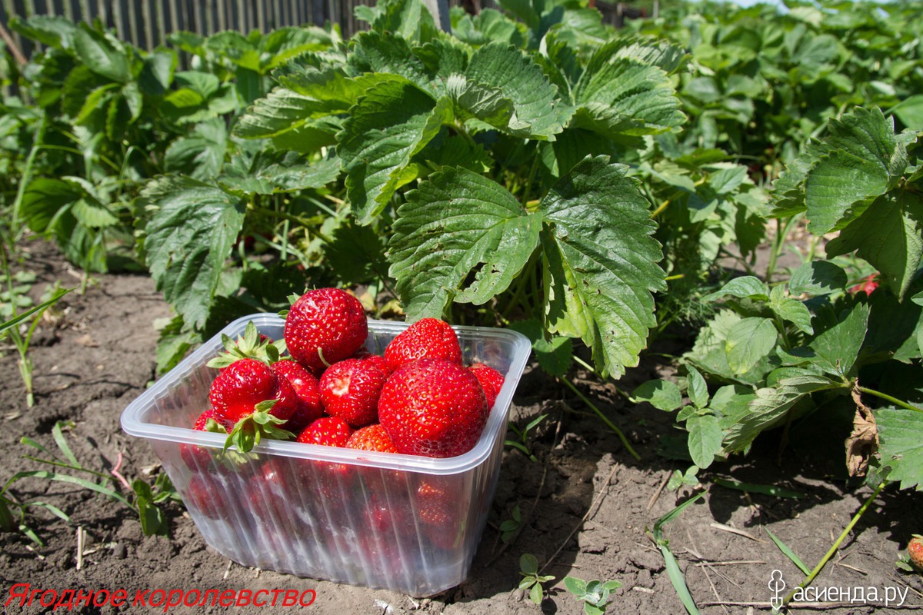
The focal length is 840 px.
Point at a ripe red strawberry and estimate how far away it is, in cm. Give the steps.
Position in the image: (433, 408)
Edge pixels: (378, 400), (486, 417)
Apparent size = √((486 - 378)² + (417 - 400)²) = 109 px
Actual size ≈ 4.3 cm
Distance = focal length × actual size / apparent size = 840 × 4.3 / 109 = 33.1 cm
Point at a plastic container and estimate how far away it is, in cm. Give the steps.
Position in the image: (332, 482)
Edge pixels: (121, 427), (490, 499)
Apparent size = √((490 - 121)² + (499 - 427)²) = 376 px
Actual size ≈ 15.8 cm
Distance = focal length × actual size / apparent size = 840 × 15.8 / 376 = 35.3 cm
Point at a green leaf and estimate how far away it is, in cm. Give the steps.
Position in the image: (600, 262)
Edge pixels: (589, 158), (613, 373)
Apparent size = √((613 - 589)² + (373 - 158)²) = 216 px
Actual size ≈ 10.1 cm
Distance = focal length × actual size / apparent size = 840 × 10.1 / 216 = 39.3 cm
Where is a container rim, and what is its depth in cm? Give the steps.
Position in the image: (320, 452)
Edge pixels: (124, 410), (511, 402)
Apparent size = √((511 - 124)² + (410 - 402)²) = 387 px
Actual size ≈ 16.1 cm
Distance = focal length × actual size / apparent size = 840 × 16.1 / 387 = 34.9 cm
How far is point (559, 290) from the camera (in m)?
0.401
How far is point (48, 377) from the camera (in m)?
0.544
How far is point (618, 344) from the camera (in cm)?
38.4
